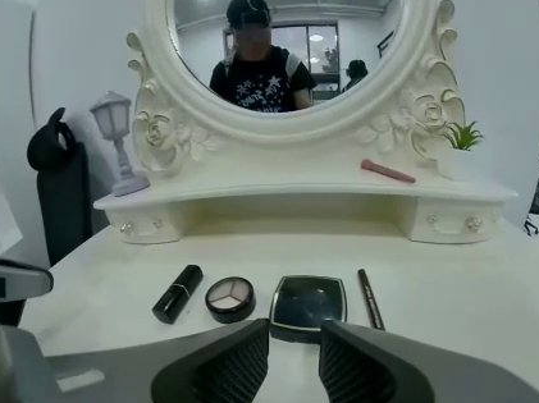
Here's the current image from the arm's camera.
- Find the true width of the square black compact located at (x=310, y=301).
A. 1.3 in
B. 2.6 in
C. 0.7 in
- B
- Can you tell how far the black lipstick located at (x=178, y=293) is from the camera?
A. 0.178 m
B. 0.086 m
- A
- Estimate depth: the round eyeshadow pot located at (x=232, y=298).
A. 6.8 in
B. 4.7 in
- A
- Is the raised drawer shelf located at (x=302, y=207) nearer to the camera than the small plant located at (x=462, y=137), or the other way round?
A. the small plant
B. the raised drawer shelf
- A
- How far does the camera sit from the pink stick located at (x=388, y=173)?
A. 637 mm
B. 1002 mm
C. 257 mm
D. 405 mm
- C
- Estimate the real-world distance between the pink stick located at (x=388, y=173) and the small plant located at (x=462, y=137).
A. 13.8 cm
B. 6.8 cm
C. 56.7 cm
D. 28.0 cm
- A
